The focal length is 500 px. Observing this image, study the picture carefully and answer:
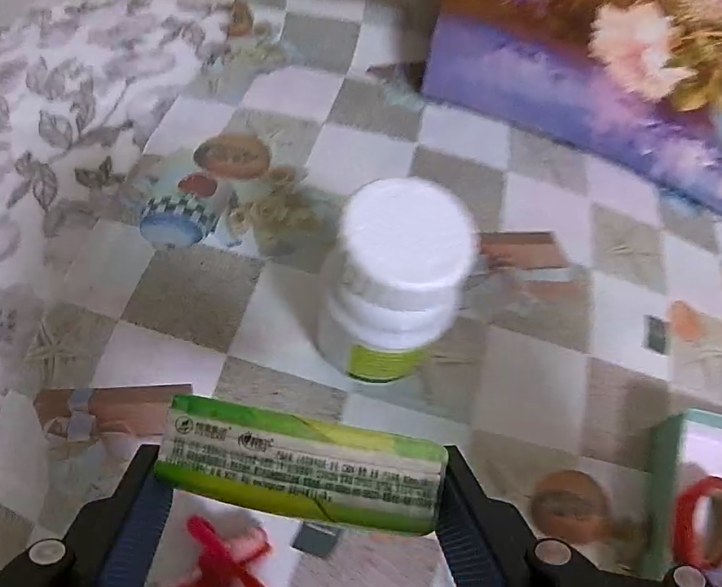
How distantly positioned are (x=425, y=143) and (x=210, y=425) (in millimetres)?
286

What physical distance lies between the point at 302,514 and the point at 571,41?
34.9cm

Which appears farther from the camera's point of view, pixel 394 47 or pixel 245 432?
pixel 394 47

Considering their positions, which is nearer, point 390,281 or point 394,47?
point 390,281

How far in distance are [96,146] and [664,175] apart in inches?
17.36

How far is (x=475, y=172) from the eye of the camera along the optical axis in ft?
1.090

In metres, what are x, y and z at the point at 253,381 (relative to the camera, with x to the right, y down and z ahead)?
(-0.054, 0.045, 0.246)

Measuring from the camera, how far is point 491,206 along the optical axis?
319 millimetres

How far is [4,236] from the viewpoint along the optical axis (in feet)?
0.893

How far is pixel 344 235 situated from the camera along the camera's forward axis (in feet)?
0.568

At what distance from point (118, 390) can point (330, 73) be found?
28.5 centimetres

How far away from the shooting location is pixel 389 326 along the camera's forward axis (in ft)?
0.624

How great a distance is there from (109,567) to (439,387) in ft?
0.679

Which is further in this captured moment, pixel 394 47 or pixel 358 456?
pixel 394 47

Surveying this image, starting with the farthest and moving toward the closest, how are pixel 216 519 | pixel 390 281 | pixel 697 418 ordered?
pixel 697 418, pixel 216 519, pixel 390 281

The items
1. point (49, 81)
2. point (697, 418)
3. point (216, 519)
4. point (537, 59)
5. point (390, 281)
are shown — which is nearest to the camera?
point (390, 281)

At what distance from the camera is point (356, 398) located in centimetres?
24.9

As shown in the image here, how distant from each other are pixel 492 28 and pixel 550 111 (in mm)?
77

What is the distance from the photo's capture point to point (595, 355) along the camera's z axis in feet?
0.902

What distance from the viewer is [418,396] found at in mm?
253

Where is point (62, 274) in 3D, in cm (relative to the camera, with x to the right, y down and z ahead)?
(-17.9, -1.4, 26.3)

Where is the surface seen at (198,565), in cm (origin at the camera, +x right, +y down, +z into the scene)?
(-6.7, 11.5, 18.1)

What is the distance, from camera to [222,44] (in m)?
0.384
